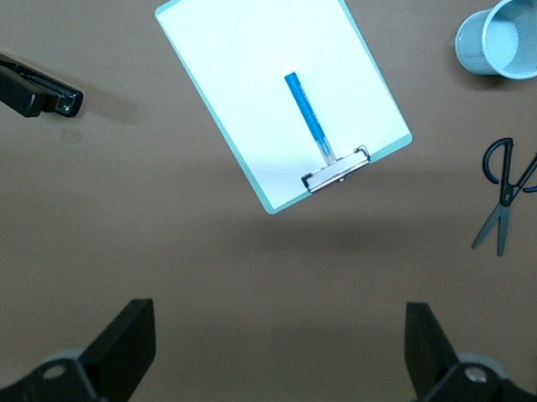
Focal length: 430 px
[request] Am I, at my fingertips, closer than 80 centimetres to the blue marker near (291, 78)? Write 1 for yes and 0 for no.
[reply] 1
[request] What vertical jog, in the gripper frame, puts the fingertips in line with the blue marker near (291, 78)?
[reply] 11.5 centimetres up
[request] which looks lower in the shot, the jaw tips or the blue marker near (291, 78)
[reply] the jaw tips
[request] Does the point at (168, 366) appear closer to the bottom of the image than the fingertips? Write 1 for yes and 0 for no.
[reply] 1
